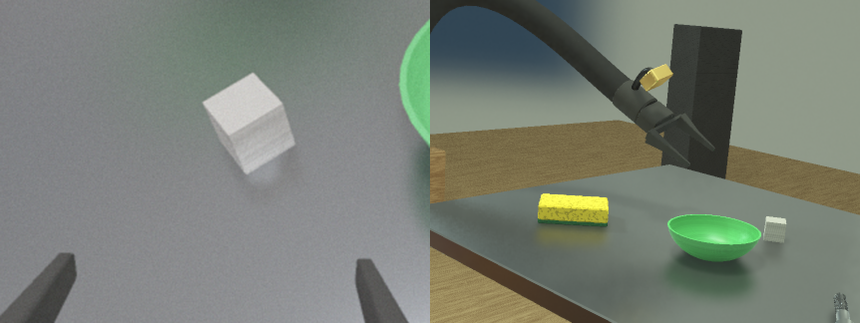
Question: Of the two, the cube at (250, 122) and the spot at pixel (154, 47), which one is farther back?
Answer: The spot at pixel (154, 47)

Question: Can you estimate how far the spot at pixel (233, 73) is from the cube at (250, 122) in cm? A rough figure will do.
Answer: Roughly 9 cm

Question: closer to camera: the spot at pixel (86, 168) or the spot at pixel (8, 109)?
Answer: The spot at pixel (86, 168)

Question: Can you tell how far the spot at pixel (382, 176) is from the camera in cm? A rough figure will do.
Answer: Roughly 28 cm

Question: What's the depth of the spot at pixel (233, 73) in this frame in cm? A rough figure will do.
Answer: Roughly 37 cm

